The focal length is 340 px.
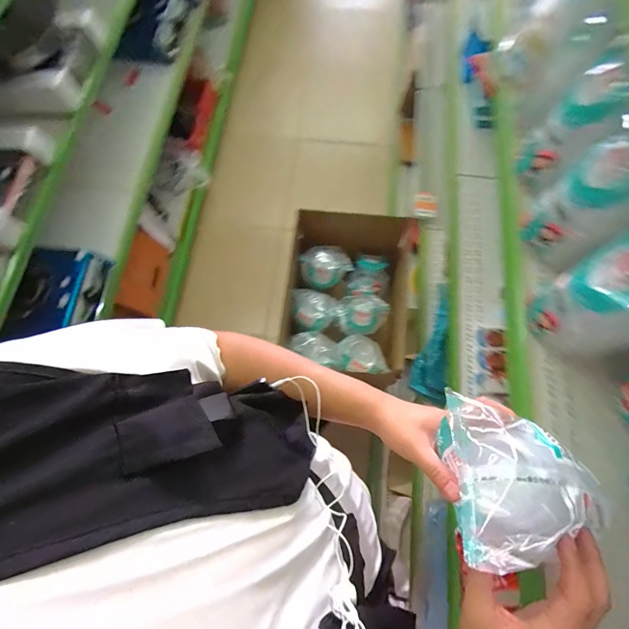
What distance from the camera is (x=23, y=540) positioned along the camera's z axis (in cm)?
16.0

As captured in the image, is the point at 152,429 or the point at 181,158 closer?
the point at 152,429

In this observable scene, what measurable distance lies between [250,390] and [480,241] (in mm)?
786

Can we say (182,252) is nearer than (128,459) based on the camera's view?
No

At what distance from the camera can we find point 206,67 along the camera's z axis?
218.9 cm

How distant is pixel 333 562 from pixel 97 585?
0.799 ft

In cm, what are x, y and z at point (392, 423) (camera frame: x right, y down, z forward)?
(8.7, 12.3, 37.9)

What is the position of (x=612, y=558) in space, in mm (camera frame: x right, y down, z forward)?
(389, 318, 440)

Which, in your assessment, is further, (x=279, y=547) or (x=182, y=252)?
(x=182, y=252)

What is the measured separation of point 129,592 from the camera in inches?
6.67

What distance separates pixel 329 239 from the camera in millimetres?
1001

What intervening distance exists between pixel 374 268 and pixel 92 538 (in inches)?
38.04

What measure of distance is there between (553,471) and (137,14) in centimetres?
208.3

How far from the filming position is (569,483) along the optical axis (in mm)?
289

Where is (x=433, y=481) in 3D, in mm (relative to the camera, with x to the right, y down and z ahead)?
(119, 166, 336)

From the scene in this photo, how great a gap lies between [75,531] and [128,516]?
0.083 ft

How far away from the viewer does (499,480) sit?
27.8 cm

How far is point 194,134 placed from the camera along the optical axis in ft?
6.253

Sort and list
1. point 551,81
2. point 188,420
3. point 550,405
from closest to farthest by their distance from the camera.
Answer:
point 188,420 → point 550,405 → point 551,81

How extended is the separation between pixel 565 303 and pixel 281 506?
44.4 cm

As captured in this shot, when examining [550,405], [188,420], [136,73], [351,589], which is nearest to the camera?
[188,420]

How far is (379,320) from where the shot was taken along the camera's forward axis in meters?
0.936

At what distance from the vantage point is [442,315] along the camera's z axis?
105.3 centimetres
